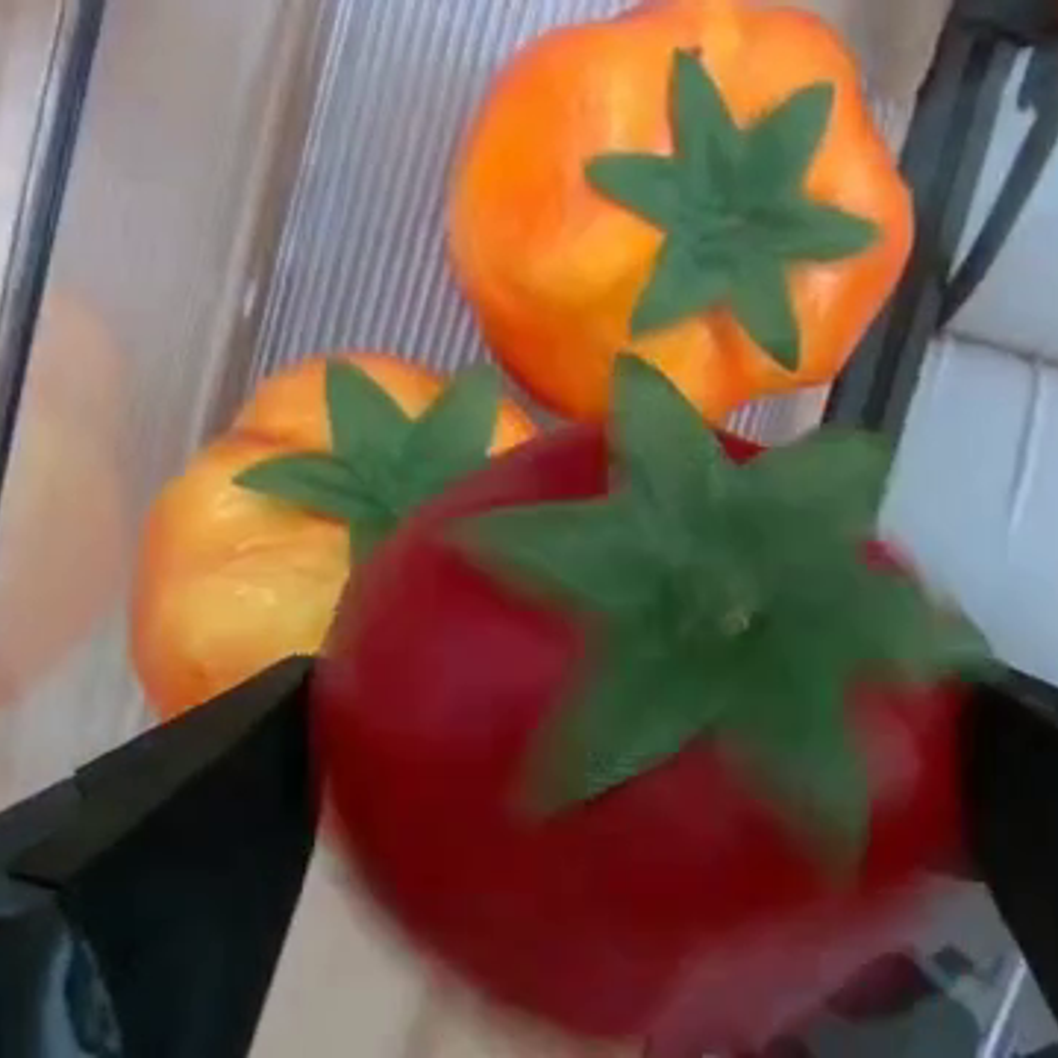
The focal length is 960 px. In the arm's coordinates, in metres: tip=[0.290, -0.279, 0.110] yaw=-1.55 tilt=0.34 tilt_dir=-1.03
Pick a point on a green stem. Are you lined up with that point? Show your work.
Green stem: pixel (642, 739)
Where the gripper would land: (634, 703)
Error right in the image ≈ -0.013 m
Error up in the image ≈ 0.011 m (measured in the arm's xy plane; from this camera angle, the point appears below the landing spot)
Image right, in the arm's axes = (cos(yaw), sin(yaw)) = (cos(-1.55), sin(-1.55)) = (0.021, -1.000)
Image up, in the arm's axes = (-sin(yaw), cos(yaw)) = (1.000, 0.021)
Move = error right × image right + error up × image up = -0.013 × (0.021, -1.000) + 0.011 × (1.000, 0.021) = (0.011, 0.013) m
Goal = tip + move = (0.290, -0.279) + (0.011, 0.013) = (0.301, -0.266) m
Length of the move = √(0.011² + 0.013²) = 0.017 m
Lined up (within 0.02 m)? 0.017 < 0.02, so yes
